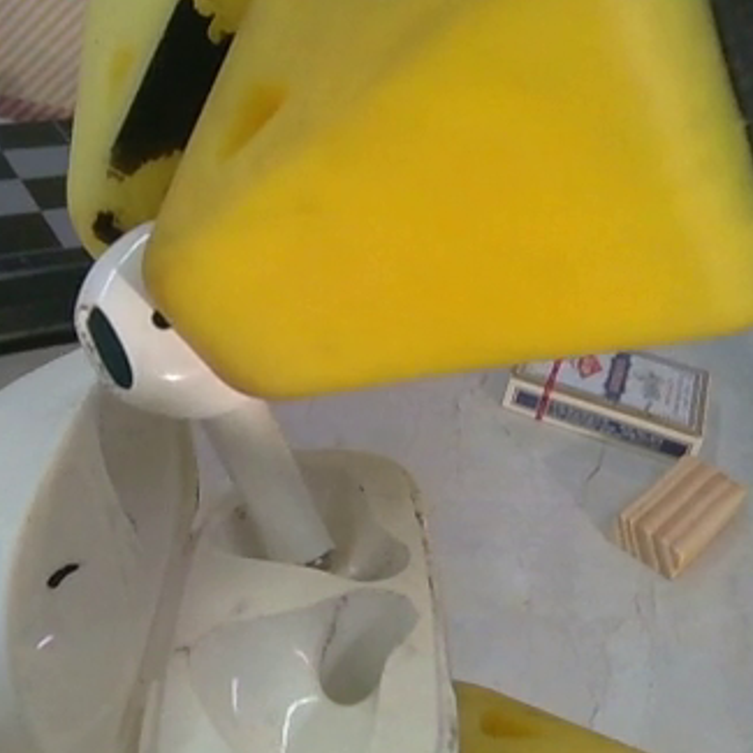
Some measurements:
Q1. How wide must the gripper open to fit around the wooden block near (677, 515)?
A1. about 0.030 m

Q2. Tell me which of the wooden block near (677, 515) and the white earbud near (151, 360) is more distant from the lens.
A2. the wooden block

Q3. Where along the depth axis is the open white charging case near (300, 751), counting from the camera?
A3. about 0.056 m

